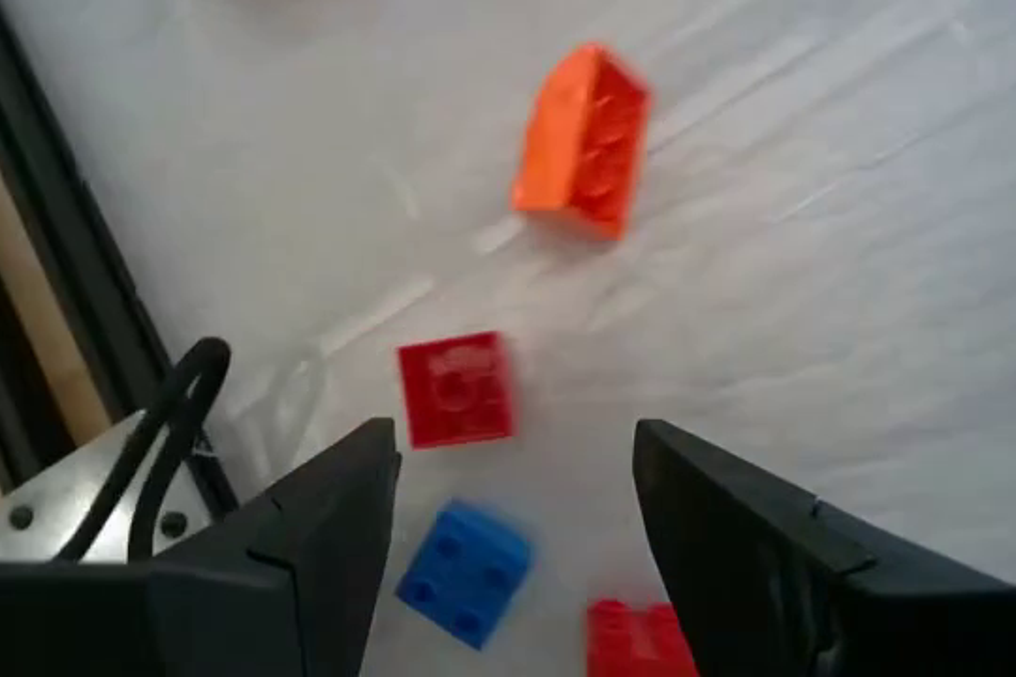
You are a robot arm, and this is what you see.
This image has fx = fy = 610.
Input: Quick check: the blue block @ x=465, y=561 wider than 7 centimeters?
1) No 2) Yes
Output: 1)
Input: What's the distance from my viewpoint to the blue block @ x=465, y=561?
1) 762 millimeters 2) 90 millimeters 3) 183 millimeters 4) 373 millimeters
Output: 3)
